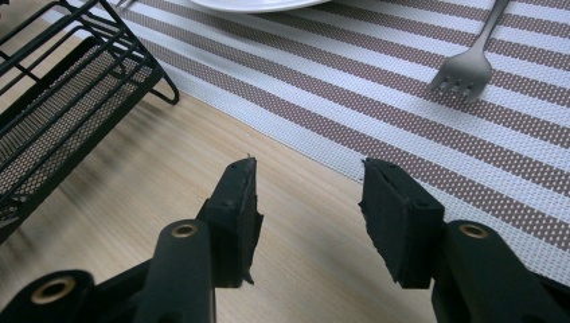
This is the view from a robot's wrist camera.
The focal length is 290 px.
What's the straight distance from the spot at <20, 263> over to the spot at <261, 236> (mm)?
~141 mm
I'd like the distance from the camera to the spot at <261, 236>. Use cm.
~14.0 cm
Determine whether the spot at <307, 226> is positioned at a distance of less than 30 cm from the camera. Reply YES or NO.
YES
